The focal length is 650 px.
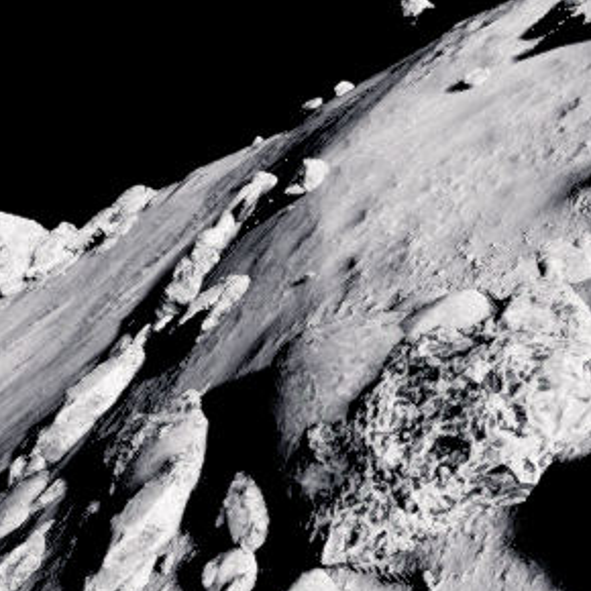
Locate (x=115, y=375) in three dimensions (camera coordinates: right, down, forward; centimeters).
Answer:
(-247, 119, 1017)

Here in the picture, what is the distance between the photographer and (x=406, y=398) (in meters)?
4.08

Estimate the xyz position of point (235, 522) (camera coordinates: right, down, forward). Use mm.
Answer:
(-398, 1666, 4898)

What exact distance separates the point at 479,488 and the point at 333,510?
1.03m

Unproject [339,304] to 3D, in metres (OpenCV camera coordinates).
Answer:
(0.51, 0.10, 6.93)

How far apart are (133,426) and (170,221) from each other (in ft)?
52.8

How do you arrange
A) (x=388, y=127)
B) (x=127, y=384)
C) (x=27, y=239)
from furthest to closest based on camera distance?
(x=27, y=239), (x=388, y=127), (x=127, y=384)

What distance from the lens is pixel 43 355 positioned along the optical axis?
63.1 ft

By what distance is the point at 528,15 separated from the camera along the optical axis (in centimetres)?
1353

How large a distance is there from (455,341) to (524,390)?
0.79 m

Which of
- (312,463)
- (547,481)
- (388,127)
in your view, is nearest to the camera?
(547,481)

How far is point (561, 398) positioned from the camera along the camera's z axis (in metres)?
3.36

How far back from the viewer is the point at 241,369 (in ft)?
24.3

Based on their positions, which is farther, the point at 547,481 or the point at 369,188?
the point at 369,188

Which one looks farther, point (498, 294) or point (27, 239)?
point (27, 239)

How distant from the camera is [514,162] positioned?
7901 millimetres

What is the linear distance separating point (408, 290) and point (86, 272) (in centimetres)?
2060

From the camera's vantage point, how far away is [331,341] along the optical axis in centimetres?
512

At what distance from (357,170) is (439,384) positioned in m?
7.38

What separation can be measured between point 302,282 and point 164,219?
1614 cm

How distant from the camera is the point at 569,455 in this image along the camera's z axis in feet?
13.1

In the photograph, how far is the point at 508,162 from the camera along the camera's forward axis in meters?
7.99

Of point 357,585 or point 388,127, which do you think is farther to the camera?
point 388,127
